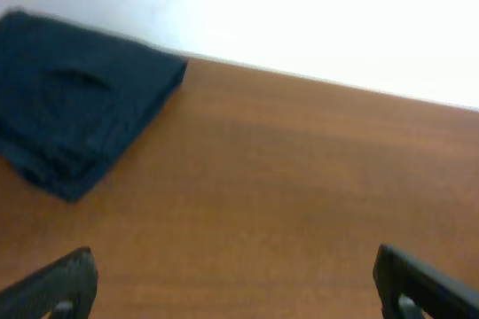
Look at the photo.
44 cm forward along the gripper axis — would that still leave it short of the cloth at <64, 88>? no
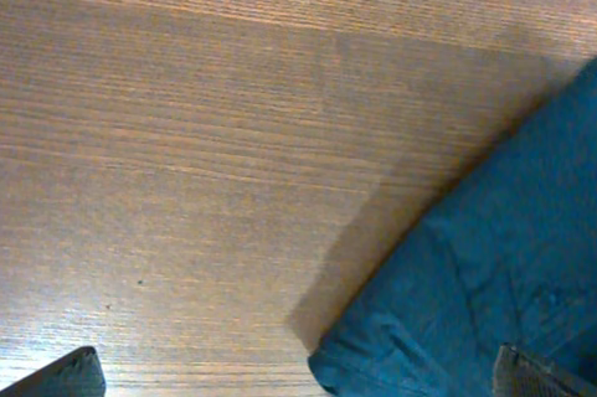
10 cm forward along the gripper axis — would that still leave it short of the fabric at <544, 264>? yes
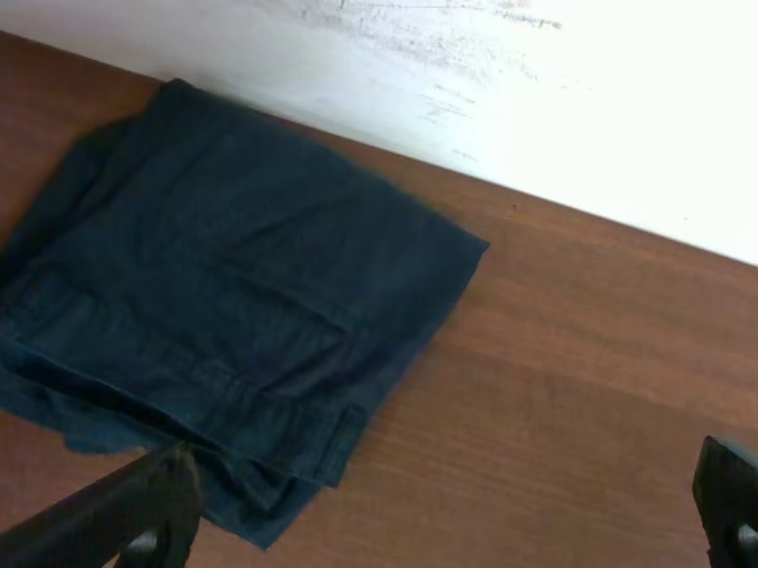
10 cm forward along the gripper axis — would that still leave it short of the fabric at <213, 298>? yes
